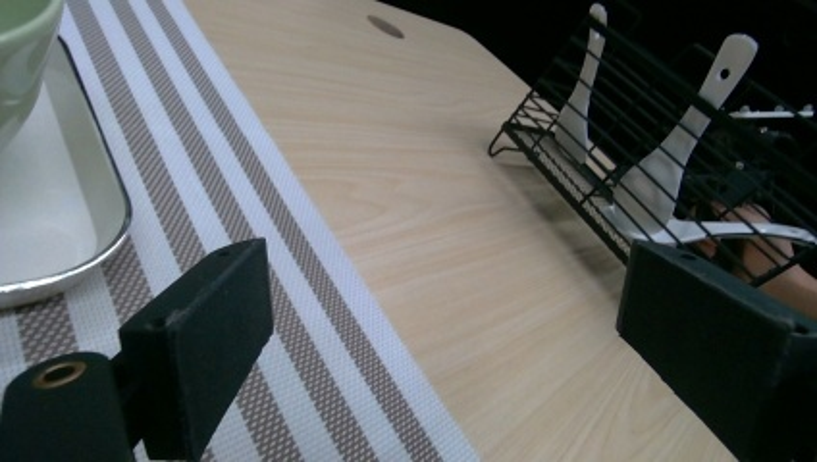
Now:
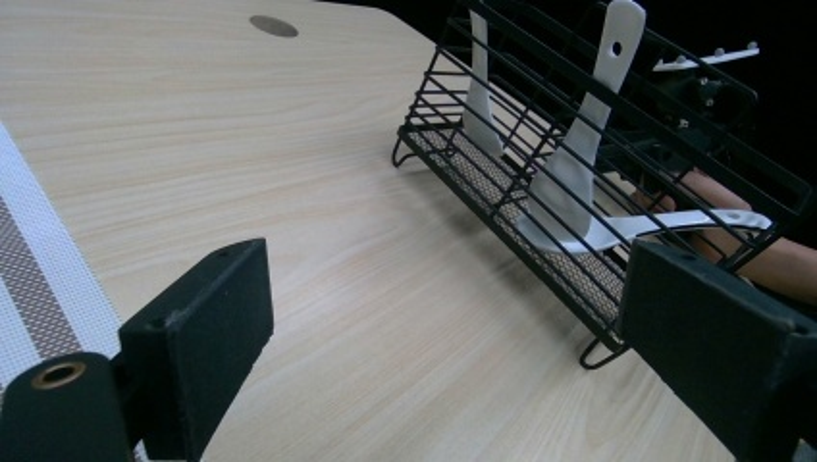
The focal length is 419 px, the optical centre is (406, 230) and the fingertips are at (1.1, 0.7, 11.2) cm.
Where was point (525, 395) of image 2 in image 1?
[595, 352]
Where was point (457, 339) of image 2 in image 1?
[546, 294]
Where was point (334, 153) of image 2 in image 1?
[443, 134]
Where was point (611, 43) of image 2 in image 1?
[720, 69]
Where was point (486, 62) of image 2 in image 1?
[595, 71]
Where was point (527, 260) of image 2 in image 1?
[610, 244]
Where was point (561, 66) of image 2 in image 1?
[667, 80]
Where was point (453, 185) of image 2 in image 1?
[548, 174]
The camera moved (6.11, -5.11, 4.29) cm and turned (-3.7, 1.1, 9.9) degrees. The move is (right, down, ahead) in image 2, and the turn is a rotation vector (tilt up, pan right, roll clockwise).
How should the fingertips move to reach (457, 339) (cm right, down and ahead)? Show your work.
In image 1: (546, 294)
Lens distortion: small
With the camera's turn undone = (546, 294) rotated by (3.7, -1.1, -9.9) degrees = (543, 242)
Parallax in y = 242 − 339 = -97 px
Pixels from centre = 242 − 230 = 12 px
Depth = (focal length × move down − pixels from centre × move ahead) / parallax = (419 × (-5.11) − 12 × 4.29) / (-97) = (-2141.09 − 51.48) / (-97) = -2192.57 / (-97) = 22.6 cm
Right of the camera = (x − centre x) × depth / focal length = (457 − 406) × 22.6 / 419 = 2.8 cm
Down from the camera = (y − centre y) × depth / focal length = (339 − 230) × 22.6 / 419 = 5.9 cm
From the fingertips = (right, down, depth) − fingertips = (2.8, 5.9, 22.6) − (1.1, 0.7, 11.2) = (1.7, 5.2, 11.4) cm
Between the fingers? no
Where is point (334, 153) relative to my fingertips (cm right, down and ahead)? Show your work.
In image 1: (443, 134)
Lens distortion: small
With the camera's turn undone = (443, 134) rotated by (3.7, -1.1, -9.9) degrees = (416, 101)
Parallax in x = 416 − 334 = 82 px
Pixels from centre = 416 − 406 = 10 px
Depth = (focal length × move right − pixels from centre × move ahead) / parallax = (419 × 6.11 − 10 × 4.29) / 82 = (2560.09 − 42.9) / 82 = 2517.19 / 82 = 30.7 cm
Right of the camera = (x − centre x) × depth / focal length = (334 − 406) × 30.7 / 419 = -5.3 cm
Down from the camera = (y − centre y) × depth / focal length = (153 − 230) × 30.7 / 419 = -5.6 cm
From the fingertips = (right, down, depth) − fingertips = (-5.3, -5.6, 30.7) − (1.1, 0.7, 11.2) = (-6.4, -6.3, 19.5) cm
Between the fingers? no
